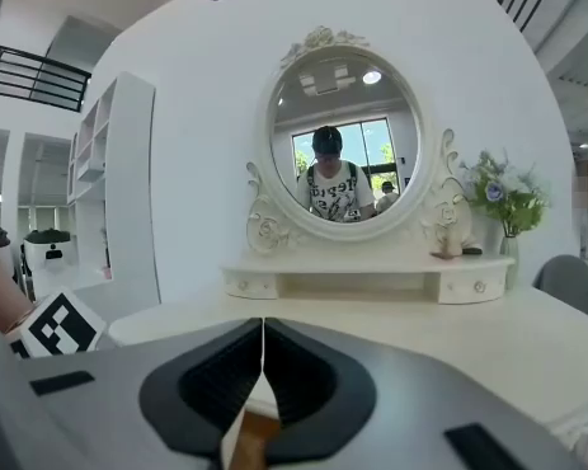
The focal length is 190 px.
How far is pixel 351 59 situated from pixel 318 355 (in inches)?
29.44

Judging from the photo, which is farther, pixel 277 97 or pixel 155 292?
pixel 155 292

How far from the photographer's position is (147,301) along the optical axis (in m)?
0.812

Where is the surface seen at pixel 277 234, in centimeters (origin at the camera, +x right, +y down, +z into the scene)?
(-4.9, -0.1, 58.0)

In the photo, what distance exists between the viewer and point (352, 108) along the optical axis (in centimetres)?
51.0

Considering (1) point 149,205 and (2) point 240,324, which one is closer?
(2) point 240,324

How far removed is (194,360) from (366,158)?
0.582m

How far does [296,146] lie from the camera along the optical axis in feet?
1.850

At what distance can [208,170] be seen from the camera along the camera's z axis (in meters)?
0.681

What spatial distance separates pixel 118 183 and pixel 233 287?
78.8cm

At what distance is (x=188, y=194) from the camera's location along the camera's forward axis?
732 mm

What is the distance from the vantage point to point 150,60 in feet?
2.645

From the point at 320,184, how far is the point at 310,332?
507mm

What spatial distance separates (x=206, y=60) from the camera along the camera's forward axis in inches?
25.52

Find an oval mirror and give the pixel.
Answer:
[343,154]

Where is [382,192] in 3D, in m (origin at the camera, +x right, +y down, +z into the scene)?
(0.246, -0.113, 0.511)

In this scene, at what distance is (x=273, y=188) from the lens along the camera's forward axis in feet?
1.855

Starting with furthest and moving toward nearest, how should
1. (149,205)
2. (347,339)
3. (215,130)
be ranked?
1. (149,205)
2. (215,130)
3. (347,339)
